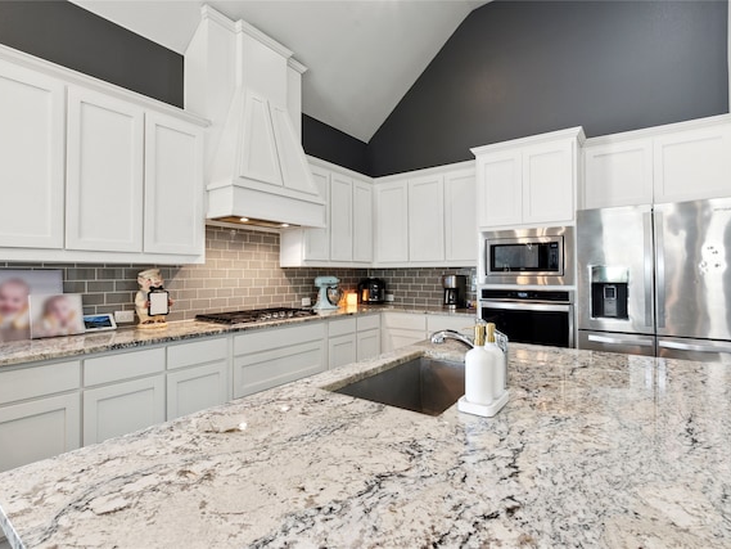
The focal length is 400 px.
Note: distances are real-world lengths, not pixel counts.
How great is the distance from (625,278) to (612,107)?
1.74m

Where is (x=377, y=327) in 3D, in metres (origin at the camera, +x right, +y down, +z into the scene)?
(0.11, 0.53, 4.01)

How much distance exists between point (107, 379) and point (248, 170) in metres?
1.58

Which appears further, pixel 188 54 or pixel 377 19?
pixel 377 19

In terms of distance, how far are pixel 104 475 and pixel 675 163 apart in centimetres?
386

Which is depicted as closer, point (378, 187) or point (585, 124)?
point (585, 124)

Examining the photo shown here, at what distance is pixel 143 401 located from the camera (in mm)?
2097

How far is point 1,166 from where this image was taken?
5.98ft

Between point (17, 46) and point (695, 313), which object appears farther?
point (695, 313)

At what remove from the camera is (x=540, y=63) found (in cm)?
394

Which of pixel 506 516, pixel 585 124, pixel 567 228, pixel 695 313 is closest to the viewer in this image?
pixel 506 516

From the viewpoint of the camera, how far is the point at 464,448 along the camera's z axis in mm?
853

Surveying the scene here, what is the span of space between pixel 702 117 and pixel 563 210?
134cm

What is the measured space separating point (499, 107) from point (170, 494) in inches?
174

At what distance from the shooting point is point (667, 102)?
3.36 meters

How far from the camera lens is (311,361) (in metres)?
3.24

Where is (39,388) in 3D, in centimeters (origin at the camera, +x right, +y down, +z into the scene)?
(-146, 51, 172)

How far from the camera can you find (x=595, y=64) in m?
3.67

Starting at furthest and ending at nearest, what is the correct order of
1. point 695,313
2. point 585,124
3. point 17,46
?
point 585,124, point 695,313, point 17,46

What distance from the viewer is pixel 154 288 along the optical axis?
8.56 feet

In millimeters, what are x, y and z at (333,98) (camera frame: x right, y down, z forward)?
(-346, -1865, 4194)

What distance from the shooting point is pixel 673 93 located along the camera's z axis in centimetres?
334

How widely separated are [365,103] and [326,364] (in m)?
2.94
